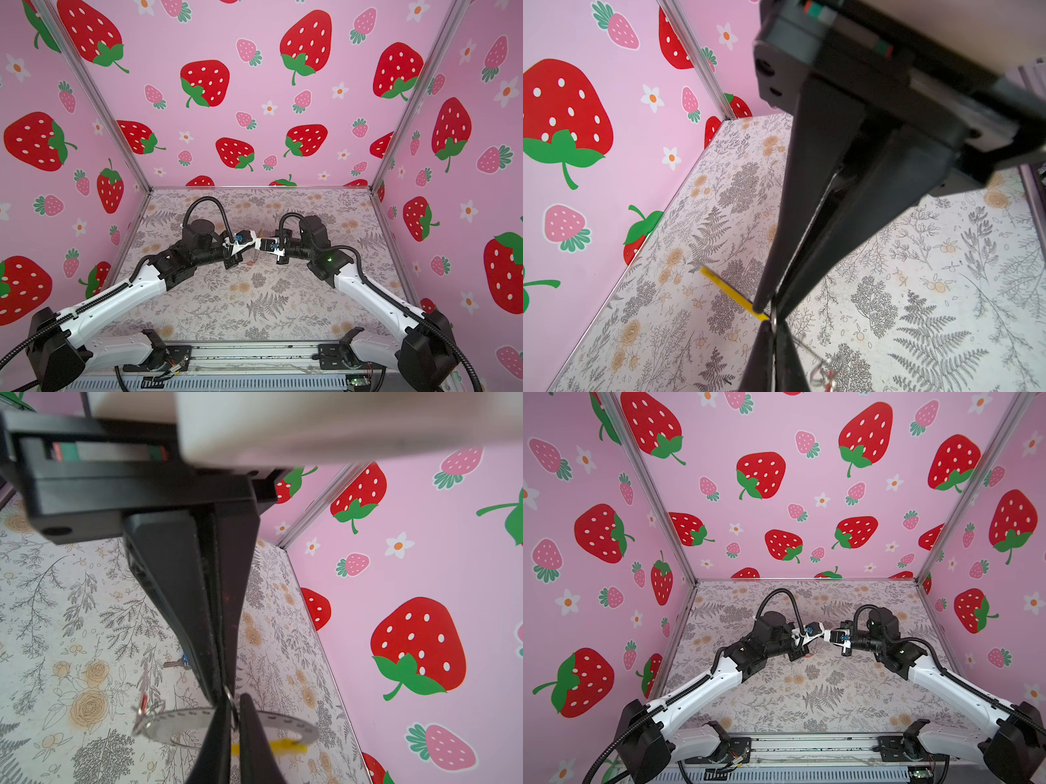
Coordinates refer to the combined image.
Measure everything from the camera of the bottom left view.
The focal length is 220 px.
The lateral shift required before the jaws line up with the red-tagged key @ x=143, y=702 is 119 millimetres to the left.
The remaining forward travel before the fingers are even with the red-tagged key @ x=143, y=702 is 135 millimetres.
